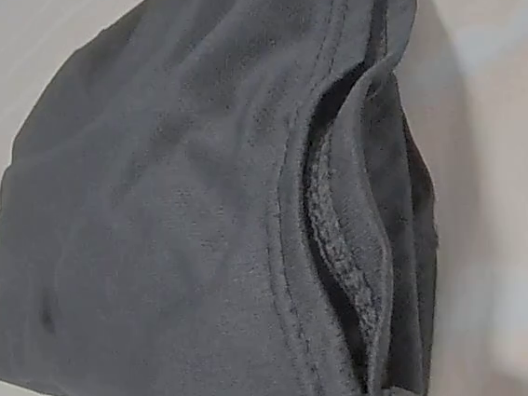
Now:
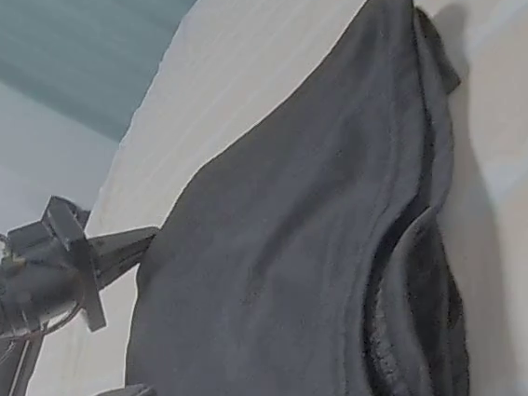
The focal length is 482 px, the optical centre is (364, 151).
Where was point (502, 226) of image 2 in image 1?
[477, 97]
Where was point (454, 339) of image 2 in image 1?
[420, 217]
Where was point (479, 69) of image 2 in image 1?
out of view
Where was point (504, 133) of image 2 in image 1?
out of view
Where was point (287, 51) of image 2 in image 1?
out of view
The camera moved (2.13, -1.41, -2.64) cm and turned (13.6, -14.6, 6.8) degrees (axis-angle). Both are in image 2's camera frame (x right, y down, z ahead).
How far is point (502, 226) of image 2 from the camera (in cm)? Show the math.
Same point in image 1: (477, 97)
Lens distortion: small
With the camera's turn undone = (477, 97) rotated by (-13.6, 14.6, -6.8) degrees = (617, 190)
Shift in x = 617 − 502 = 115 px
Pixels from centre = 617 − 364 = 253 px
Depth = (focal length × move right − pixels from centre × move ahead) ÷ shift = (482 × 2.13 − 253 × (-2.64)) ÷ 115 = (1026.66 − (-667.92)) ÷ 115 = 1694.58 ÷ 115 = 14.7 cm
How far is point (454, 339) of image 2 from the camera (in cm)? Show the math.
Same point in image 1: (420, 217)
Lens distortion: too large to triangulate
Depth ≈ 13.6 cm
